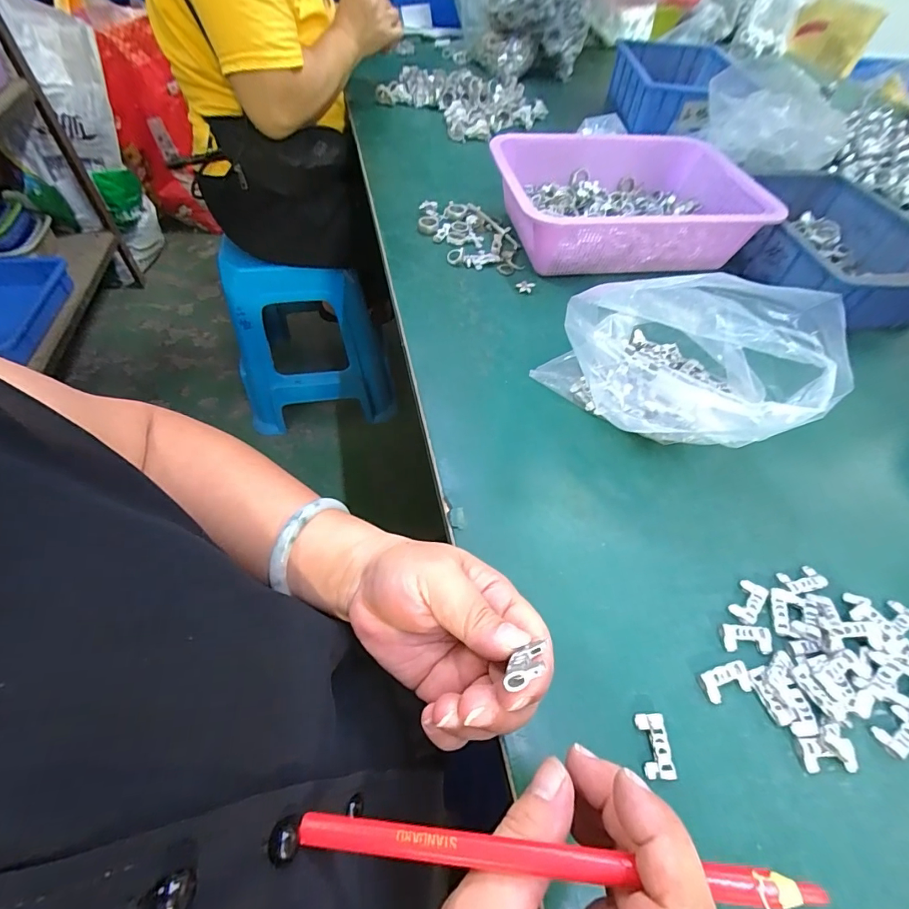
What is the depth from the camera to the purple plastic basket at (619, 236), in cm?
54.8
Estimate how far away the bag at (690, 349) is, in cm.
35.2
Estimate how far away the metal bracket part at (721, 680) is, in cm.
26.5
